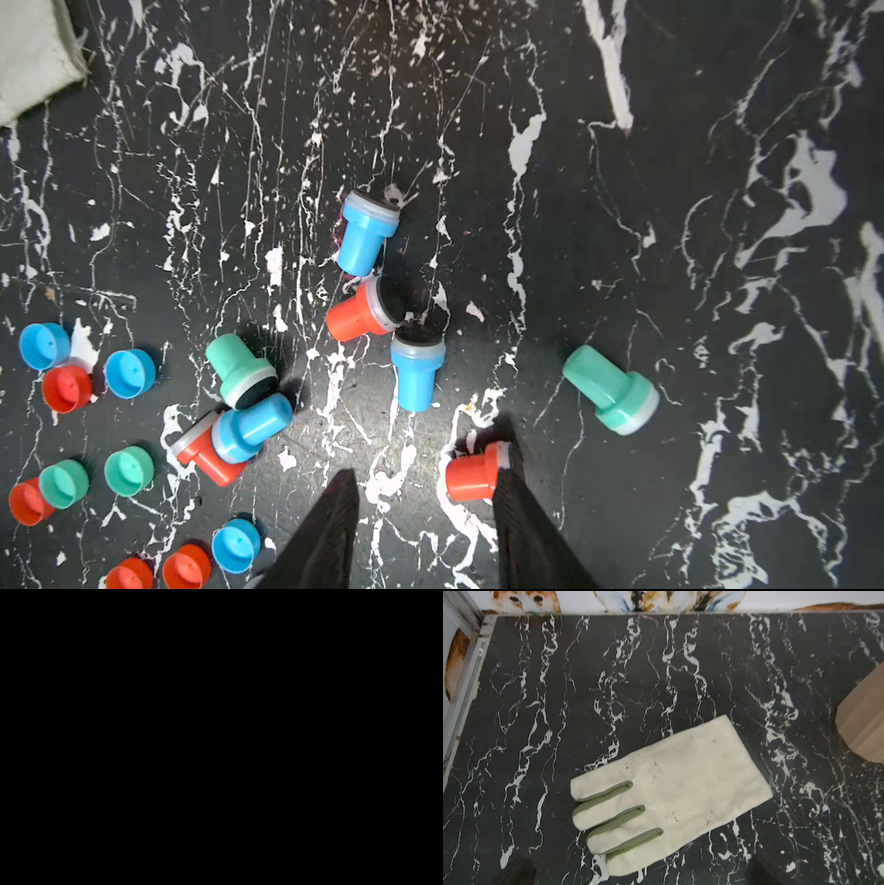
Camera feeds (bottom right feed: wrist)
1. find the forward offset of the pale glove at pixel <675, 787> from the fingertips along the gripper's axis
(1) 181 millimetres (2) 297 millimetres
1
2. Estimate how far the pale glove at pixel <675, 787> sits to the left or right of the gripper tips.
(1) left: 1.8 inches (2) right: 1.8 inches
2
